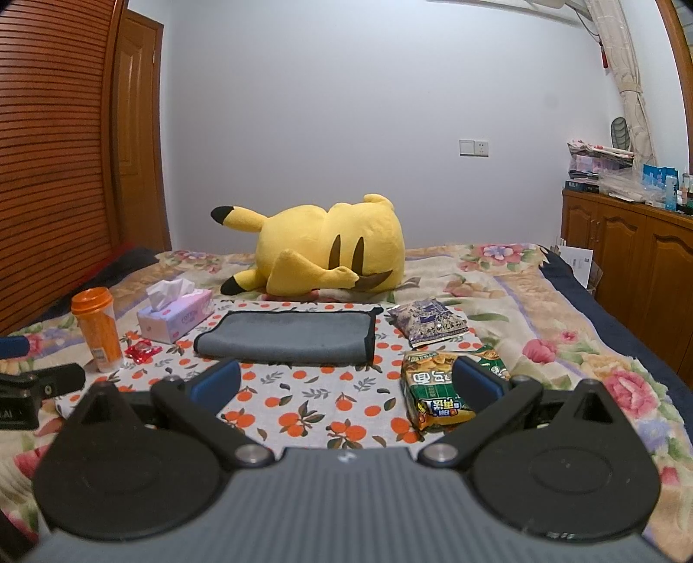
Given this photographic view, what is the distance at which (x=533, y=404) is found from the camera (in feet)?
0.242

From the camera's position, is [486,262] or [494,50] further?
[494,50]

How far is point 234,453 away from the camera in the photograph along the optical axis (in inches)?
2.17

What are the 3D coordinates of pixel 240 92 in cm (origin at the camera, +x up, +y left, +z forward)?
(118.5, 66.1, 163.6)

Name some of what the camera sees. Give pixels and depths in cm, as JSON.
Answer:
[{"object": "green snack bag", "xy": [438, 389], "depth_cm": 35.2}]

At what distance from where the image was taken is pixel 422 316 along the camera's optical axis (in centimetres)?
56.3

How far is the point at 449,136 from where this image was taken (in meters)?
1.599

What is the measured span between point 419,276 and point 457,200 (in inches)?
40.32

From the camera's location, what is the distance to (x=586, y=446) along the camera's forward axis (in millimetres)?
47

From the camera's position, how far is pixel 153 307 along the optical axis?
1.757 feet

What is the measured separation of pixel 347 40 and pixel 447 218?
1226mm

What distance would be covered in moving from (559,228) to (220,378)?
2.101 meters

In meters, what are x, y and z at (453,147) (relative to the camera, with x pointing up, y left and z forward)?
(0.773, -0.593, 1.617)

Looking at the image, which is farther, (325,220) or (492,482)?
(325,220)

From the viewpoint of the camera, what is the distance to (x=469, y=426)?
0.065 metres

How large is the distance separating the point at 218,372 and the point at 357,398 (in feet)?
1.066

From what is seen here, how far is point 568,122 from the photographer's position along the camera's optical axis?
142.4 cm

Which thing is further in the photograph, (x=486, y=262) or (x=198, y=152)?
(x=198, y=152)
